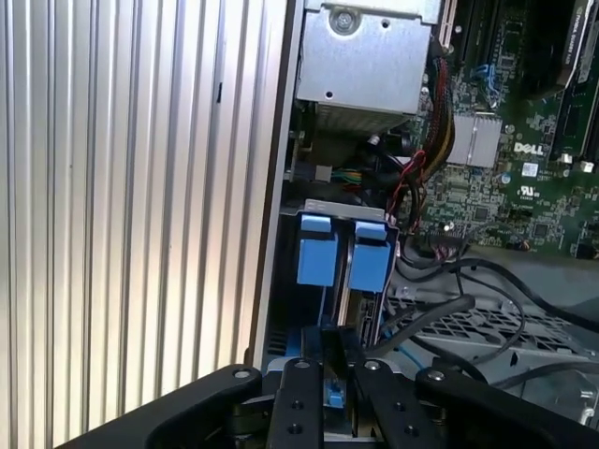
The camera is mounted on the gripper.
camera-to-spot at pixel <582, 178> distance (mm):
335
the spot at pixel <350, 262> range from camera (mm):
216
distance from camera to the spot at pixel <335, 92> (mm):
187
